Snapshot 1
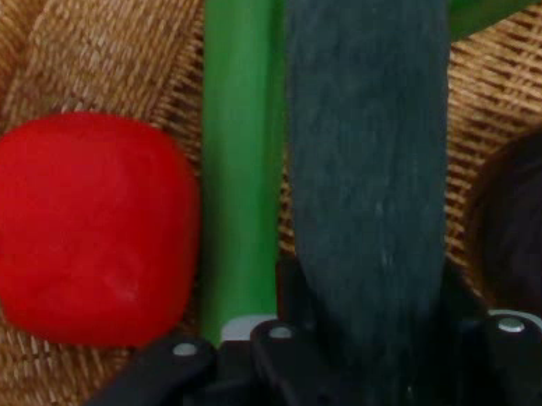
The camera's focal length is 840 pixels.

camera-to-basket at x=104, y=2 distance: 31.0 cm
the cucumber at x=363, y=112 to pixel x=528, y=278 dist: 10.1 cm
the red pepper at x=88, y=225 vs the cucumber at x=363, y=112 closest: the cucumber
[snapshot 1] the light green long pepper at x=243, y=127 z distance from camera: 29.1 cm
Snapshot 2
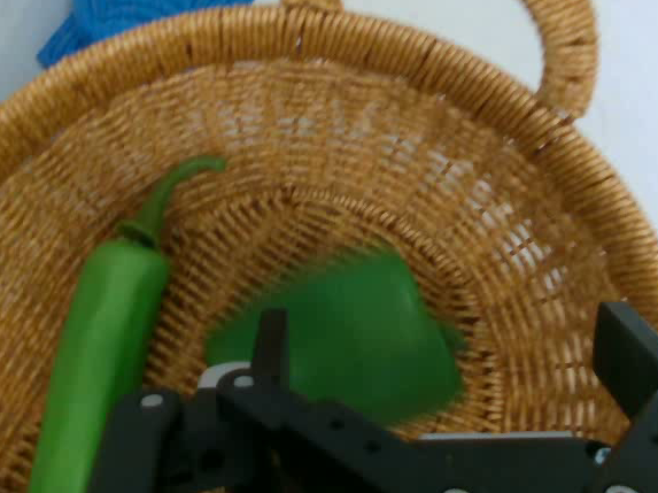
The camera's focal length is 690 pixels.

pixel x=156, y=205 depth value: 28.0 cm
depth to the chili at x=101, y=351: 25.2 cm
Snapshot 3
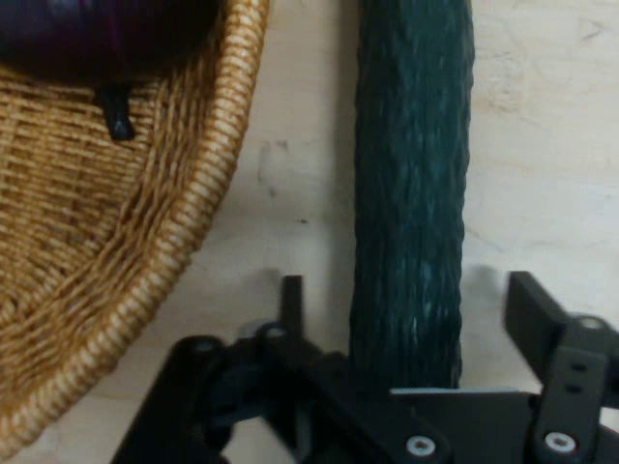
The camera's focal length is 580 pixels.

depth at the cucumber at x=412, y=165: 18.8 cm
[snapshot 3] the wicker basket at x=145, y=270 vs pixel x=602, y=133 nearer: the wicker basket at x=145, y=270
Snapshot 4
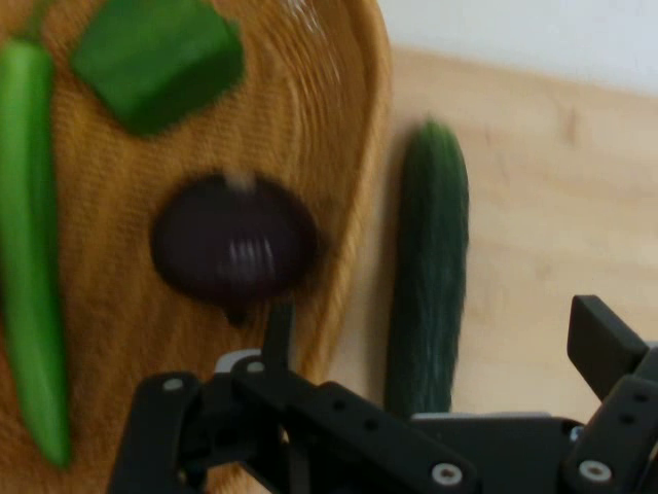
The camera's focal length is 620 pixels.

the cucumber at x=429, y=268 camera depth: 33.0 cm
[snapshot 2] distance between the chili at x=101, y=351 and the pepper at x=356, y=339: 9.4 cm
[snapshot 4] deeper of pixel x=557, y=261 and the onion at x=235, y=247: pixel x=557, y=261
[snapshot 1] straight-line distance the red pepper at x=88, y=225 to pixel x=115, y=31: 8.8 cm
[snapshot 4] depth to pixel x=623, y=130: 38.5 cm
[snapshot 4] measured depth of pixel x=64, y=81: 36.8 cm
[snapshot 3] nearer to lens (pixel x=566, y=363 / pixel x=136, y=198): pixel x=566, y=363
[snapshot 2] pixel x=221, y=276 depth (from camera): 29.1 cm
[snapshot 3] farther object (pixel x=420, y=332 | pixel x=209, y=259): pixel x=209, y=259
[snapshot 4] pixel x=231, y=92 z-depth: 36.8 cm
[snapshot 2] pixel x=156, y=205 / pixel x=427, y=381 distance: 12.8 cm
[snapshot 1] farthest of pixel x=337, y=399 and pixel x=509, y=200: pixel x=509, y=200
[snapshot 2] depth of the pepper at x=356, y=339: 23.1 cm
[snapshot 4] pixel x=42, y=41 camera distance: 37.1 cm
